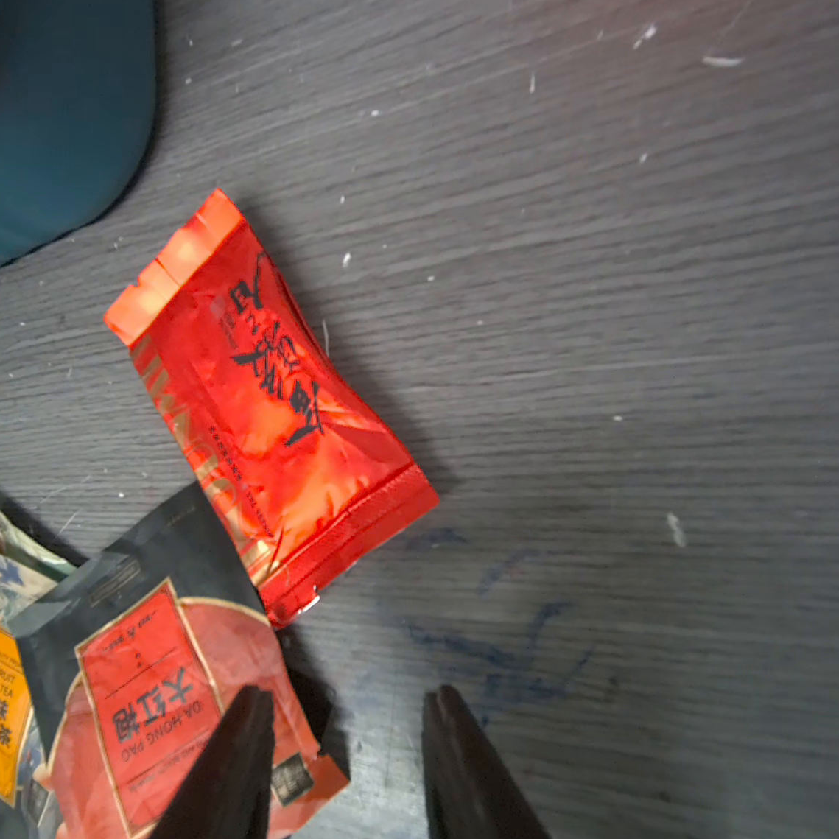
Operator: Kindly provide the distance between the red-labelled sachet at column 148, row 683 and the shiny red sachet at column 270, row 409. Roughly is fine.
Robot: 0.08 meters
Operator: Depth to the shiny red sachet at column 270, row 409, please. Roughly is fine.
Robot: 0.13 meters
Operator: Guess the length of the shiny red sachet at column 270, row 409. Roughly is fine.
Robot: 0.10 meters
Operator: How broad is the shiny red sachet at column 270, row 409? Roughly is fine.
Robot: 0.05 meters
